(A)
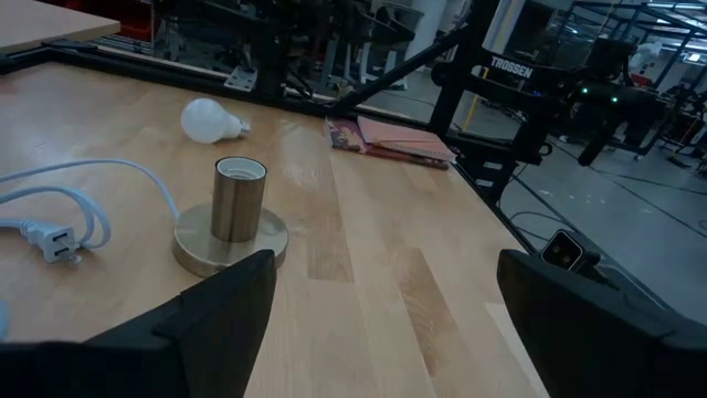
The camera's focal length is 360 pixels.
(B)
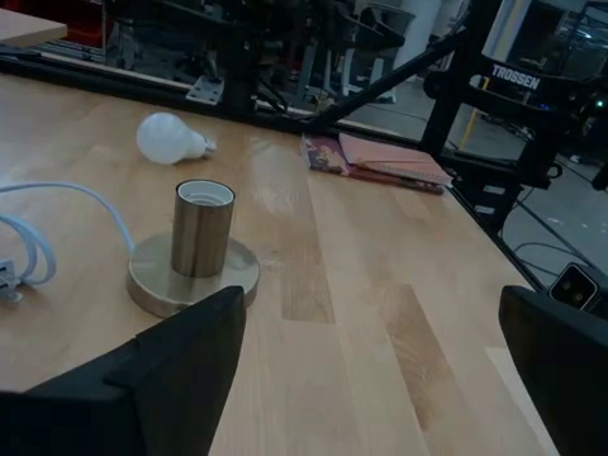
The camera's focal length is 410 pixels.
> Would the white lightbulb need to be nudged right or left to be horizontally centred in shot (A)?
Right
